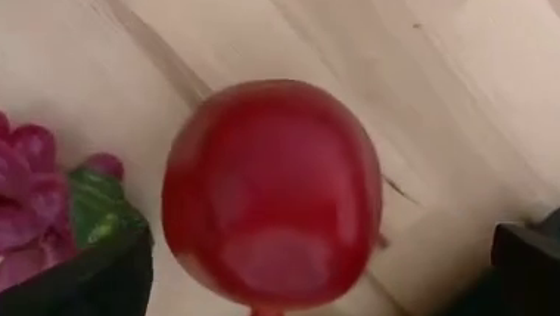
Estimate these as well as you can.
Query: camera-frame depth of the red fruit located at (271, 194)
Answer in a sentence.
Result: It's about 13.5 centimeters away.
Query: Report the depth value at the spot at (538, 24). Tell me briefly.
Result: Close to 21.0 centimeters.
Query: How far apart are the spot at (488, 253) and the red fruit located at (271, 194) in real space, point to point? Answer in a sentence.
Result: The distance is about 14.2 centimeters.
